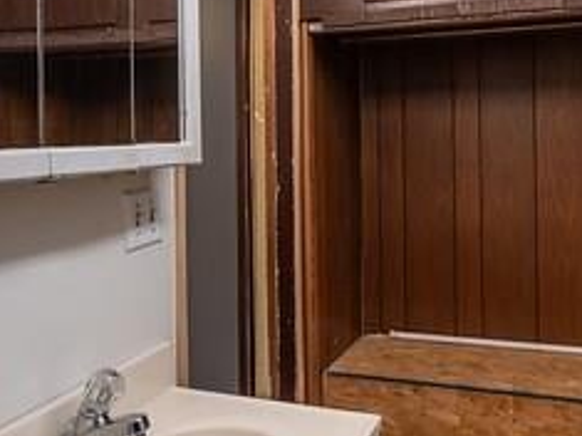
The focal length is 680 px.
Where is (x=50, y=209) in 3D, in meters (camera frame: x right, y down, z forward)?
(-0.40, -0.02, 1.17)

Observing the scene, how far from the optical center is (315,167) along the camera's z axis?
206cm

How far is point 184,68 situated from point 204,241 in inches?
37.4

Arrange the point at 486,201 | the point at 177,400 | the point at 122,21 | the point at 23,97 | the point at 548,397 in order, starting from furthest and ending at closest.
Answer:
the point at 486,201
the point at 548,397
the point at 177,400
the point at 122,21
the point at 23,97

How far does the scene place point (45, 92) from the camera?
3.44 ft

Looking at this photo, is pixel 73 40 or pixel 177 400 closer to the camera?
pixel 73 40

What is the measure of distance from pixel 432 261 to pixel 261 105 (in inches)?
33.9

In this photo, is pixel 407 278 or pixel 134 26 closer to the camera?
pixel 134 26

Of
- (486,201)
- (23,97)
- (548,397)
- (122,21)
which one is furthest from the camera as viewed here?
(486,201)

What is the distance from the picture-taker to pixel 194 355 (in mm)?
2291

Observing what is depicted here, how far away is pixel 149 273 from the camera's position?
143 cm

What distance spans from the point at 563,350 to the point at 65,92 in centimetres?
180

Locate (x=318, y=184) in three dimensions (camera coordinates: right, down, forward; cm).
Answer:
(9, -11, 208)

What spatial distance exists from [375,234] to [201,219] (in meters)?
0.63

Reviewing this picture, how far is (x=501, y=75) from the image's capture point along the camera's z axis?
7.25 feet

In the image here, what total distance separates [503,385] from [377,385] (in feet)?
1.22

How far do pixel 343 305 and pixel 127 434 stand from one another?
1.20m

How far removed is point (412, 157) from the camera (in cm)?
236

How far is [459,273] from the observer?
2355 mm

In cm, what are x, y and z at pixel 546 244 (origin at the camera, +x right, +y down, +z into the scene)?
(85, 8, 222)

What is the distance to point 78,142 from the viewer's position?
1114 mm

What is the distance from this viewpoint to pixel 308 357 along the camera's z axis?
6.81 ft

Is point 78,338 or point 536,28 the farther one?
point 536,28
